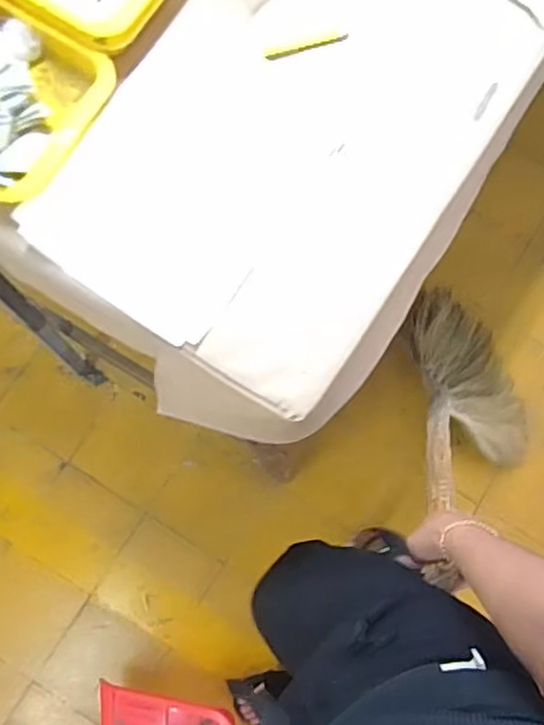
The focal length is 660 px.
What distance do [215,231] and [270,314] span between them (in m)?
0.110

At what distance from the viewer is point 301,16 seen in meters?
0.812

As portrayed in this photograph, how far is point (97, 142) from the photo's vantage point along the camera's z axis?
0.732m

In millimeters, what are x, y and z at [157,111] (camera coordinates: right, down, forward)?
(-121, -265, 758)

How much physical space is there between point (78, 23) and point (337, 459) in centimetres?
84.0

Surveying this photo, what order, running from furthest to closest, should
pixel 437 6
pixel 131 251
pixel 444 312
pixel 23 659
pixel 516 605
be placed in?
pixel 444 312 > pixel 23 659 > pixel 437 6 > pixel 131 251 > pixel 516 605

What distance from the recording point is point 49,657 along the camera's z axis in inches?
51.88

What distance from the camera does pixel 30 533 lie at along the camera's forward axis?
4.547ft

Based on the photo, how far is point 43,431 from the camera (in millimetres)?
1453

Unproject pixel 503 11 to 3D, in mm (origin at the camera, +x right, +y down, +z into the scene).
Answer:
(276, -408, 821)

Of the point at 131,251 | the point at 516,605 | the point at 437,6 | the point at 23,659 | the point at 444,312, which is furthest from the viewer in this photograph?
the point at 444,312

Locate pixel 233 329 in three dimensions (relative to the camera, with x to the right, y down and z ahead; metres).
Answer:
(-0.039, -0.031, 0.705)

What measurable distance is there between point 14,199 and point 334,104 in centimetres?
36.5

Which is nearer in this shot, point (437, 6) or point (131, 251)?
point (131, 251)

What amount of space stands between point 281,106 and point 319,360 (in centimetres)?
30.0

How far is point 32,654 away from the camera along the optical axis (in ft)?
4.321

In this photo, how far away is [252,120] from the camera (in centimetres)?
77.6

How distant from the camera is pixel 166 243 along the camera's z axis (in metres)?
0.725

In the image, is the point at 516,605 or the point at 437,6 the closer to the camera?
the point at 516,605

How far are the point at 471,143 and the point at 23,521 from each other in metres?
1.138

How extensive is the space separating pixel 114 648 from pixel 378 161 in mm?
1080

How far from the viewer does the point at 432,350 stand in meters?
1.430
